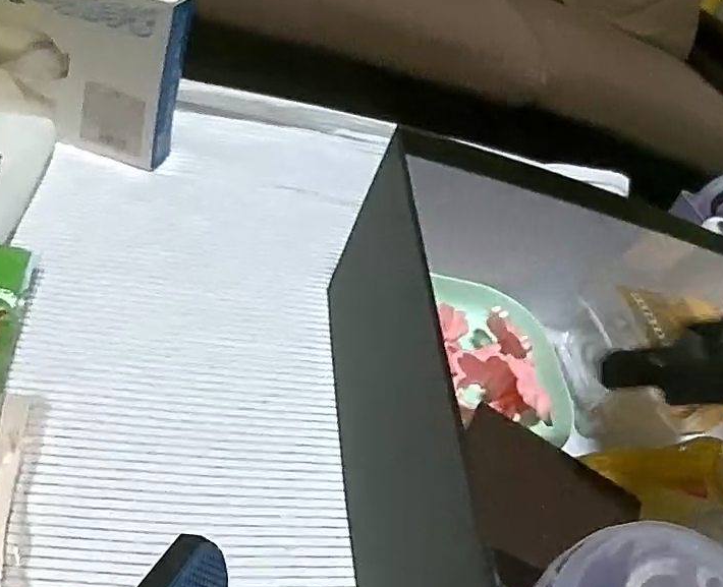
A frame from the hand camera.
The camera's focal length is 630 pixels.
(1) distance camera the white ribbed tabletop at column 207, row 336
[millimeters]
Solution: roughly 334 mm
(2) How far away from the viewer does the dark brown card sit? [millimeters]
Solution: roughly 276 mm
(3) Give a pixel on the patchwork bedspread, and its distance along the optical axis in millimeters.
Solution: I can't spot any patchwork bedspread.
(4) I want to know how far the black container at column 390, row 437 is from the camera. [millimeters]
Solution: roughly 240 mm
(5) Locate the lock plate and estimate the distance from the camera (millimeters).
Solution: I can't see the lock plate here.
